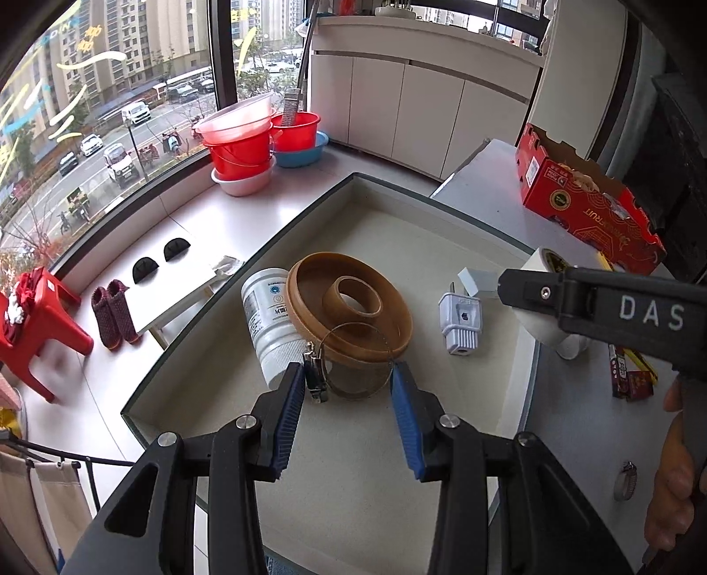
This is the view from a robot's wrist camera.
Question: Compute the norm of the vector from the point at (374, 92) to the point at (458, 331). Give it in inches. Format: JSON
Answer: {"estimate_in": 54.0}

Question: Compute the norm of the vector from the point at (134, 256) to the point at (325, 526). Give it in inches. Format: JSON
Answer: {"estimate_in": 51.4}

Question: Compute the norm of the vector from the point at (350, 374) to the point at (155, 159). Give it in inches. Format: JSON
Answer: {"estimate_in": 57.2}

